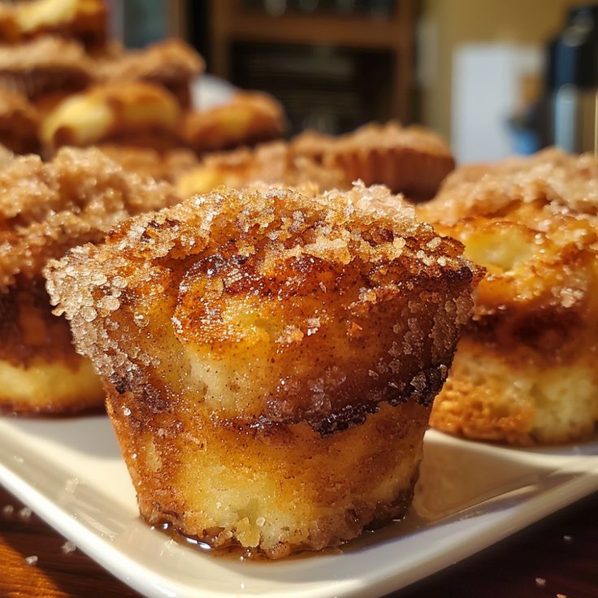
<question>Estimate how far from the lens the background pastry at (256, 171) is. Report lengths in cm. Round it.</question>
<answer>36</answer>
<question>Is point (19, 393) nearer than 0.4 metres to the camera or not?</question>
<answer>Yes</answer>
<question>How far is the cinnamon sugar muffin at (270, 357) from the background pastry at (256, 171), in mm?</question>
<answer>170</answer>
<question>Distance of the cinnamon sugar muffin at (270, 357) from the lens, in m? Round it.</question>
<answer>0.20</answer>
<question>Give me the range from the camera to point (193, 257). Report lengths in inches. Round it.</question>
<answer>8</answer>
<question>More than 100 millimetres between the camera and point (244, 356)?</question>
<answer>Yes</answer>
